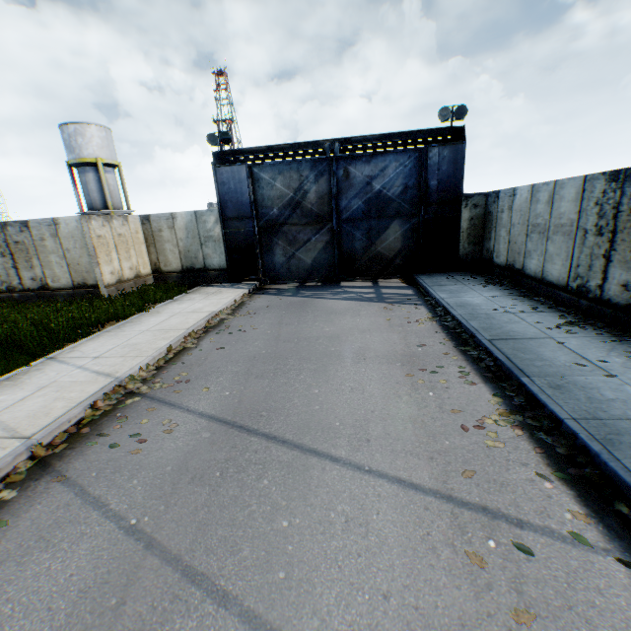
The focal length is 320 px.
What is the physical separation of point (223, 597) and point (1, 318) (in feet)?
44.2

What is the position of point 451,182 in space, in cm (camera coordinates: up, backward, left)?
(575, -1369, -588)

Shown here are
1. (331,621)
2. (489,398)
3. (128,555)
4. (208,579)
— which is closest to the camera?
(331,621)

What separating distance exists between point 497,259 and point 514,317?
18.0 feet

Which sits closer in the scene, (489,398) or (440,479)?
(440,479)

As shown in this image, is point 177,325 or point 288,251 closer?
point 177,325

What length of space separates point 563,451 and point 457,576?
2.39 metres

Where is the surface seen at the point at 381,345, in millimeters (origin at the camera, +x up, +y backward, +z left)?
(-733, -7691, -1598)

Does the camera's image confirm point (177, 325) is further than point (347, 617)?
Yes

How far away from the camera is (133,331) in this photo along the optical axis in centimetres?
945

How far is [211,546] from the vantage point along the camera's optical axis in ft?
10.4

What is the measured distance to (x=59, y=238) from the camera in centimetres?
1294

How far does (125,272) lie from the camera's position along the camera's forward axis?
14.6 m

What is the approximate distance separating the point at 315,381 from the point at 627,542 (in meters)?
4.47

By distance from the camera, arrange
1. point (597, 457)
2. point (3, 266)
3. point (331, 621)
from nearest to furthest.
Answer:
point (331, 621) → point (597, 457) → point (3, 266)

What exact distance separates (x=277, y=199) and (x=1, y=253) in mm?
12016

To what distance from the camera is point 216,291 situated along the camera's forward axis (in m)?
14.4

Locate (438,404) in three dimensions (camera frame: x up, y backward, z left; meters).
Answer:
(-1.47, -5.20, -2.02)

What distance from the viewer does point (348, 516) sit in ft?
11.1

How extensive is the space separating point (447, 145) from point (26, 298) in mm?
19413

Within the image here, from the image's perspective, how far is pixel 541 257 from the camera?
32.0 feet

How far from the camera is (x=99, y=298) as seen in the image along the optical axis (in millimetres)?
13531

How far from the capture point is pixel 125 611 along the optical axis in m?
2.68
